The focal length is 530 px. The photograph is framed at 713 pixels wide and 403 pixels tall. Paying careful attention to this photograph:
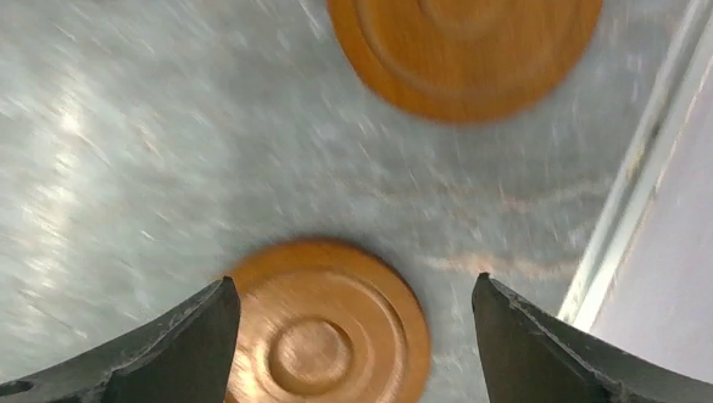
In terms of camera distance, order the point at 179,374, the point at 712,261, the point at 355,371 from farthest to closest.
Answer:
the point at 355,371
the point at 712,261
the point at 179,374

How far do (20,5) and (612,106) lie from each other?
24.9 centimetres

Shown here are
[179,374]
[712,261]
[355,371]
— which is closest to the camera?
[179,374]

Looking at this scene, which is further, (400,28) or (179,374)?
(400,28)

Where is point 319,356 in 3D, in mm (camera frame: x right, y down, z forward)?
(-17, 72, 243)

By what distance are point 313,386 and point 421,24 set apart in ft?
0.550

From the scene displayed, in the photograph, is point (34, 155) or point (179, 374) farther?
point (34, 155)

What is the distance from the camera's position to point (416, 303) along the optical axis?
0.789 feet

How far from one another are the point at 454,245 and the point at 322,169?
69 millimetres

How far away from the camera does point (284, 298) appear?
23.6 cm

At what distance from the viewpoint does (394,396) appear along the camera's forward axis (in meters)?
0.246

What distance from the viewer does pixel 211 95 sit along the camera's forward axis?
0.732ft

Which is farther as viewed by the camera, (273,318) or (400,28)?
(273,318)

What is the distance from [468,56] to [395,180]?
0.060 meters

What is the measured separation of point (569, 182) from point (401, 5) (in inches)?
4.19

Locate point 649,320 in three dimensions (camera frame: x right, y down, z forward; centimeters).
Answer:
(13.6, 5.5, 23.9)

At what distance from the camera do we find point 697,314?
207 millimetres

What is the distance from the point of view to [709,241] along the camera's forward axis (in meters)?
0.215

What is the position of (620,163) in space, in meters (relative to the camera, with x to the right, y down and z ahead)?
(0.118, -0.017, 0.235)

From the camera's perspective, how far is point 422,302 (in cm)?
24.5

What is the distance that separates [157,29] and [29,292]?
0.432ft

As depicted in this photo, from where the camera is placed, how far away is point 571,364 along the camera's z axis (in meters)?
0.083

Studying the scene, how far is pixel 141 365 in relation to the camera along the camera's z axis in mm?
84
